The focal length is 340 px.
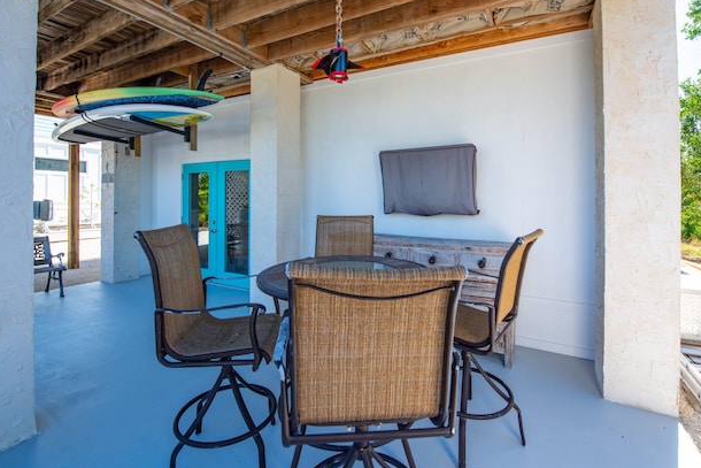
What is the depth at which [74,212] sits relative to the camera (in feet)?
23.4

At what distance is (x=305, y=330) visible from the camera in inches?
44.8

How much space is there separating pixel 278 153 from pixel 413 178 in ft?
5.39

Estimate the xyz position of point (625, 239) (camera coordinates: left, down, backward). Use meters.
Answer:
(-1.99, 0.04, -2.45)

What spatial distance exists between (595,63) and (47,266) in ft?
24.3

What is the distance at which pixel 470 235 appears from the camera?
3778 millimetres

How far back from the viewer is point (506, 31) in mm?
3551

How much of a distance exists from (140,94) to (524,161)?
13.0 ft

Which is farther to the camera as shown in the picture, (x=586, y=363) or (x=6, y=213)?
(x=586, y=363)

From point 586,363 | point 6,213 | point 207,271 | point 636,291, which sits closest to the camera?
point 6,213

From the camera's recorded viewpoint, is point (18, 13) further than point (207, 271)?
No

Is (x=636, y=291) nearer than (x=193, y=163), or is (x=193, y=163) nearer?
(x=636, y=291)

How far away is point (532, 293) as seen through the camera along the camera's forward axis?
3.51 meters

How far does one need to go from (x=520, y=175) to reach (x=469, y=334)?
7.16ft

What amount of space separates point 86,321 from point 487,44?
5.66 meters

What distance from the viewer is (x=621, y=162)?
2443 millimetres

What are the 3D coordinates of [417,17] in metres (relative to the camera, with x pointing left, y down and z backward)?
(-0.64, -2.05, -3.22)

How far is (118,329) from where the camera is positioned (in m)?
3.97

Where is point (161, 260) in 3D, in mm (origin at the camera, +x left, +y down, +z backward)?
(1030, 144, -1877)

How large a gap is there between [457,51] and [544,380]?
343cm

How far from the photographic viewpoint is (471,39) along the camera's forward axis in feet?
12.3

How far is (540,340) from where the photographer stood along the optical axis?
3486 mm

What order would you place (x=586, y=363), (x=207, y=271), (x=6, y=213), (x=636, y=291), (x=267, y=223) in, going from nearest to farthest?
(x=6, y=213) < (x=636, y=291) < (x=586, y=363) < (x=267, y=223) < (x=207, y=271)
